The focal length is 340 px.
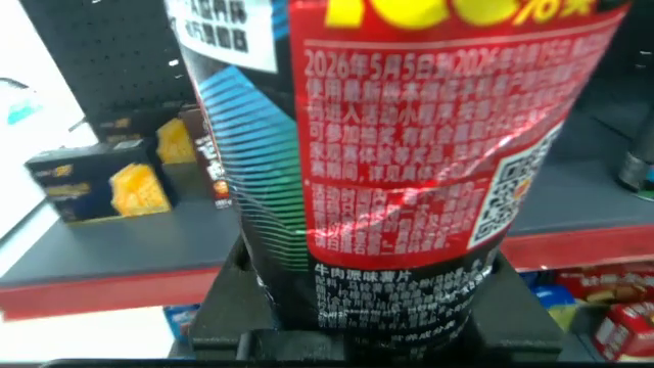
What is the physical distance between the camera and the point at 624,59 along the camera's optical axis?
0.593 metres

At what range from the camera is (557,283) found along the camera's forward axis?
651mm

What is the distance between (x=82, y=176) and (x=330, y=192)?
0.465 metres

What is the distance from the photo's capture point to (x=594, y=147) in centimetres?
51.4

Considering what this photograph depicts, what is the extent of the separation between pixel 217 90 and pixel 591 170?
1.847ft

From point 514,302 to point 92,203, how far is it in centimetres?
49.2

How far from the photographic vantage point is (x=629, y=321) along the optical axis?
1.984 feet

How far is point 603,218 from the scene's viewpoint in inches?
15.63

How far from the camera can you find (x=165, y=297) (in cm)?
37.9

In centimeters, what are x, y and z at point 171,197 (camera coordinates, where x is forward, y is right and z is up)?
(44.4, -21.1, -1.5)

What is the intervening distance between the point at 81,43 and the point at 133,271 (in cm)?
33.8

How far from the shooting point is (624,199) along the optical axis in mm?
419

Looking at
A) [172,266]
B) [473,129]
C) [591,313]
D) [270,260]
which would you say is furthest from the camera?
[591,313]

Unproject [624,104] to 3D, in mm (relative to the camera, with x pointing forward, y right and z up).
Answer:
(620, 533, 148)

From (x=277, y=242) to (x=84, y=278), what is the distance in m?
0.418

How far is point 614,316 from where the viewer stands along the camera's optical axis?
626 mm

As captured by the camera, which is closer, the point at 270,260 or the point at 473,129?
the point at 473,129

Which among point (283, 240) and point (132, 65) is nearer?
point (283, 240)

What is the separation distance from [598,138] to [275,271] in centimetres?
63.9

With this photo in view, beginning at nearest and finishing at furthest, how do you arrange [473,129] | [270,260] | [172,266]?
1. [473,129]
2. [270,260]
3. [172,266]

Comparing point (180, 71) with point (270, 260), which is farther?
point (180, 71)

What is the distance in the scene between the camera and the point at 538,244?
384mm

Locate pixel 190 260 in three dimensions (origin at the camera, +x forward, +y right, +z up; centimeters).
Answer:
(37.7, -15.7, -8.2)
